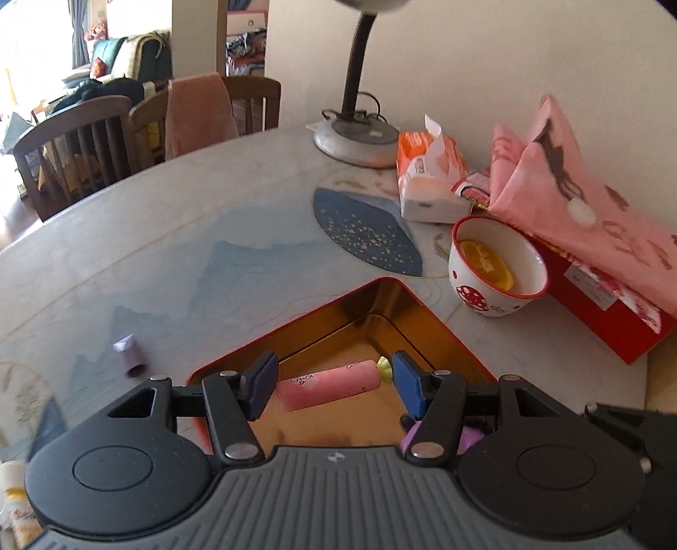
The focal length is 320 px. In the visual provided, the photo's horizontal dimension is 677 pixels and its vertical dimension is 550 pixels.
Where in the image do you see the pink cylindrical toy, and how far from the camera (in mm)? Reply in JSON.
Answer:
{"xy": [328, 384], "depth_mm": 149}

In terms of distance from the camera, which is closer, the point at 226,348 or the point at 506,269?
the point at 226,348

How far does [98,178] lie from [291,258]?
977 millimetres

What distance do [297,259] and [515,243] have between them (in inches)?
9.73

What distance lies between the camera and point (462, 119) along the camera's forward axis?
21.64 inches

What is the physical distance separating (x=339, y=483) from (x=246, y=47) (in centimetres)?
348.5

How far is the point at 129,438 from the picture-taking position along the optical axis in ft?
0.180

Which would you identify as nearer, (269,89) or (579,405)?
(579,405)

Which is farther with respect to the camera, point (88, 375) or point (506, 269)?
point (506, 269)

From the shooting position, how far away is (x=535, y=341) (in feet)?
0.982

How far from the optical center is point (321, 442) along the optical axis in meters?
0.215

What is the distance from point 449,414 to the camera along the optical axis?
0.075 metres

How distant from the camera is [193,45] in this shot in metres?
1.324

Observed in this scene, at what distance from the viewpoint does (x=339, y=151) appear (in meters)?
0.482

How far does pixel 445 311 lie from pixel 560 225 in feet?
0.484

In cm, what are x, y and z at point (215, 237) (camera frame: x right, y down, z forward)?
(-13.6, -5.0, 33.9)

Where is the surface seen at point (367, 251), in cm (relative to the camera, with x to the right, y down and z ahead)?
(3.6, -3.5, 35.6)

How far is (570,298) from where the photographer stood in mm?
328
